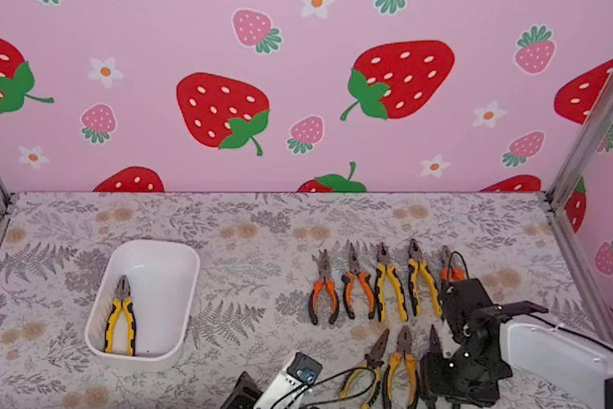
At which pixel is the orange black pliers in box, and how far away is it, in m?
(347, 280), 1.088 m
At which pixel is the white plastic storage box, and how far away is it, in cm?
(162, 276), 109.1 cm
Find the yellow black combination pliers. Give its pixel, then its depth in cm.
(123, 302), 104.5 cm
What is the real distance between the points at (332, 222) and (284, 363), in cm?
52.2
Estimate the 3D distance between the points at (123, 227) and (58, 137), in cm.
21.8
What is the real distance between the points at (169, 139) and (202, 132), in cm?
6.7
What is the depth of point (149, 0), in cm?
95.6
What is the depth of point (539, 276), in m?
1.109
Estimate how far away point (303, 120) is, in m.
1.137
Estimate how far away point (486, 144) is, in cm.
117.7
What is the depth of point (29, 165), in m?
1.206
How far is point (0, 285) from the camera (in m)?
1.091
